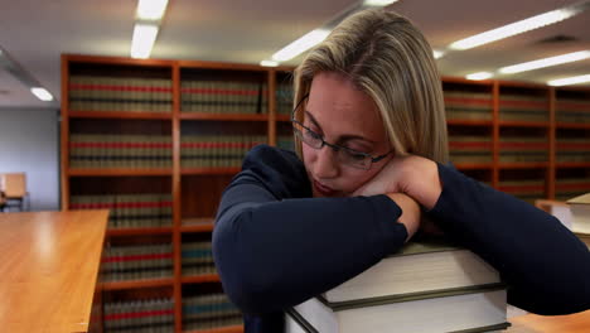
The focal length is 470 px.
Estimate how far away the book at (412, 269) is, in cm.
51.1
